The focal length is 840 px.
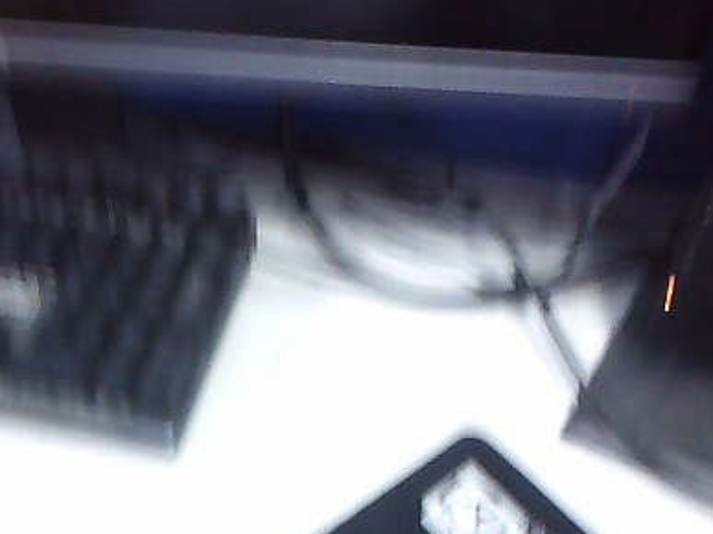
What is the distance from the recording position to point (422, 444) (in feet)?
1.336

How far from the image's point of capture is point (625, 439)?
406 mm

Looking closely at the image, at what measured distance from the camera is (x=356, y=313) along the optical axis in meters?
0.467

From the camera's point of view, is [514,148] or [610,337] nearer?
[610,337]

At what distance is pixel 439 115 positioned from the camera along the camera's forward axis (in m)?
0.538

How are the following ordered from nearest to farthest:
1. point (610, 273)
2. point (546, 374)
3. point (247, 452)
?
point (247, 452) < point (546, 374) < point (610, 273)

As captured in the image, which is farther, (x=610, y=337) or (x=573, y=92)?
(x=610, y=337)

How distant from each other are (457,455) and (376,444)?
0.038m

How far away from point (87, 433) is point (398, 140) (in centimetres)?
27.8

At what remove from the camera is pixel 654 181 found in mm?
543

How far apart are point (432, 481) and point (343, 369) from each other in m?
0.077

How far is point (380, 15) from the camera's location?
14.03 inches

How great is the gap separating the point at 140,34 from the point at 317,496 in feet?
0.724

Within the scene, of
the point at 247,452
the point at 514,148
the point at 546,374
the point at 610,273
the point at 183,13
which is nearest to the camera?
the point at 183,13

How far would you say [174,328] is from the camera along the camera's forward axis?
1.249 ft

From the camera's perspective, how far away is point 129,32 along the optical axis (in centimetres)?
35.8

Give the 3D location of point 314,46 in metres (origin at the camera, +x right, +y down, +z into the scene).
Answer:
(-0.018, -0.096, 0.362)

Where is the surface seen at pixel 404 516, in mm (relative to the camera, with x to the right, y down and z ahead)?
(21, 111, 377)

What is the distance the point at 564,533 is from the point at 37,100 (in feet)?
1.219

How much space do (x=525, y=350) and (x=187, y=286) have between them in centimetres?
18.5

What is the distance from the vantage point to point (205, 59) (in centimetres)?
36.2

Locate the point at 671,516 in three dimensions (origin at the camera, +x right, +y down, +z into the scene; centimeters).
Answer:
(14.1, 11.2, 39.2)
